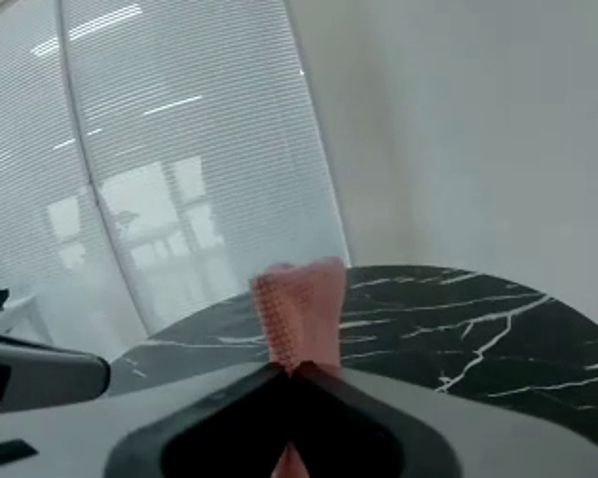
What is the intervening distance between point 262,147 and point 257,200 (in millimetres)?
233

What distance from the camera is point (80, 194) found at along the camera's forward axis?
1109 millimetres

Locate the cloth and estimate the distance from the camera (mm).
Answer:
(299,312), 111 mm

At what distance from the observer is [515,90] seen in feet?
1.748

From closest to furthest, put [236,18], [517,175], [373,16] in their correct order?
[517,175], [373,16], [236,18]

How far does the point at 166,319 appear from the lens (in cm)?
127.8

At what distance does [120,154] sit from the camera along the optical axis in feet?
3.625

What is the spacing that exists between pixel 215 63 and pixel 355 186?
2.697 ft

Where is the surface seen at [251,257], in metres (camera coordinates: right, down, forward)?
(-0.214, 0.082, 1.280)

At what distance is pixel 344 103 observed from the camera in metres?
1.144

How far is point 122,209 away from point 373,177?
1127 millimetres

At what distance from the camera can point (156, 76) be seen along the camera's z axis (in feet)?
3.466

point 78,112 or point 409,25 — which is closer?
point 409,25

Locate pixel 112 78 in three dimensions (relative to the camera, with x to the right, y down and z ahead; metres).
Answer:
(-0.824, -0.700, 1.024)

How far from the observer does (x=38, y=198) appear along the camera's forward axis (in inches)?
42.28

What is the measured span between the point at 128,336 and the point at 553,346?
1.555m

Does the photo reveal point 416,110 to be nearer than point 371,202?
Yes

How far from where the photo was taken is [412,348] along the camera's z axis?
0.354 m
